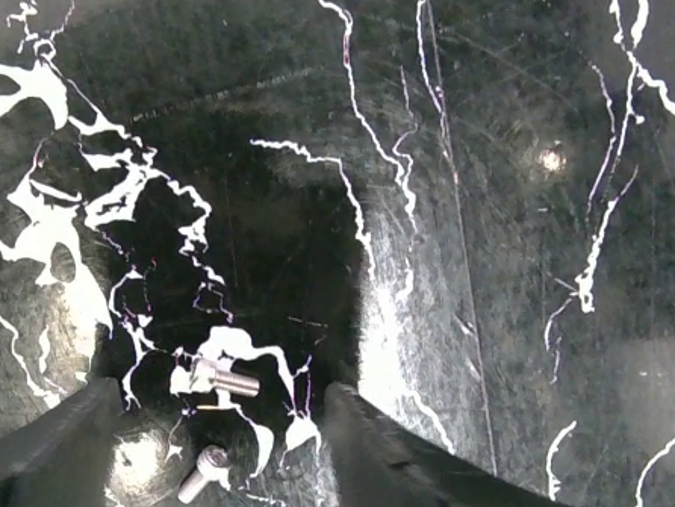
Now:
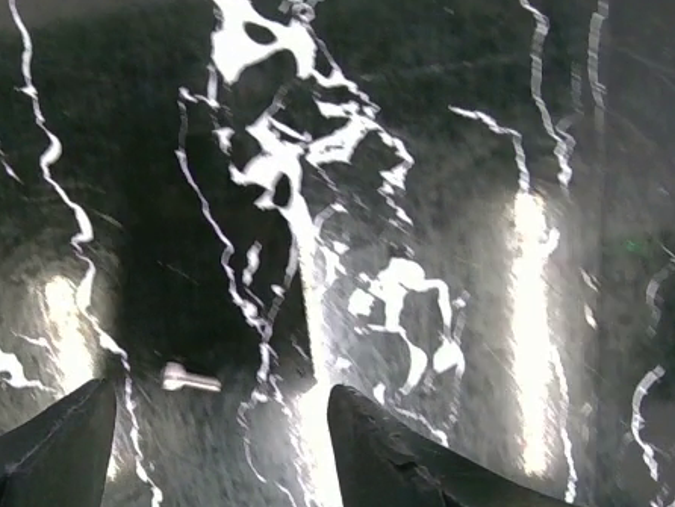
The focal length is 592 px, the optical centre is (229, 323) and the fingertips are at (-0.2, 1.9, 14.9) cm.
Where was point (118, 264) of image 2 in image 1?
out of view
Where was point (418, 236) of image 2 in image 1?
[237, 298]
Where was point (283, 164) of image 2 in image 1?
[57, 232]
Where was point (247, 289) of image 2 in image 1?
[46, 379]
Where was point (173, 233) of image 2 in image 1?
out of view
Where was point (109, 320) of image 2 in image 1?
out of view
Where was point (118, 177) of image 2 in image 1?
out of view
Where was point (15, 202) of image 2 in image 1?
out of view
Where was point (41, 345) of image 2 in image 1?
out of view
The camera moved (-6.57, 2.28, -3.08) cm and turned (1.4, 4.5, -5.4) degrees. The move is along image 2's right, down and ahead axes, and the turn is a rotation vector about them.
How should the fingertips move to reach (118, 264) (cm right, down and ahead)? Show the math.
In image 1: out of view, so can't triangulate
Depth by eye ~ 17.4 cm
Right of the camera = (x - centre x) * depth / focal length = (118 - 229) * 17.4 / 592 = -3.3 cm
Down from the camera = (y - centre y) * depth / focal length = (264 - 323) * 17.4 / 592 = -1.7 cm
From the fingertips = (right, down, depth) - fingertips = (-3.3, -1.7, 17.4) - (-0.2, 1.9, 14.9) = (-3.1, -3.6, 2.5) cm
If I closed now, would that point be between the fingertips? no
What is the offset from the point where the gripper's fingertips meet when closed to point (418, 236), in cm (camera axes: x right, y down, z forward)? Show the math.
In image 1: (237, 298)
Lens distortion: small
Without the rotation = (237, 298) rotated by (-1.4, -4.5, 5.4) degrees = (192, 311)
Parallax in x = 192 - 418 = -226 px
Pixels from centre = 192 - 229 = -37 px
Depth = (focal length * move right - pixels from centre * move ahead) / parallax = (592 * (-6.57) - (-37) * (-3.08)) / (-226) = (-3889.44 - 113.96) / (-226) = -4003.4 / (-226) = 17.7 cm
Right of the camera = (x - centre x) * depth / focal length = (418 - 229) * 17.7 / 592 = 5.7 cm
Down from the camera = (y - centre y) * depth / focal length = (236 - 323) * 17.7 / 592 = -2.6 cm
From the fingertips = (right, down, depth) - fingertips = (5.7, -2.6, 17.7) - (-0.2, 1.9, 14.9) = (5.9, -4.5, 2.8) cm
If I closed now, would that point be between the fingertips? no
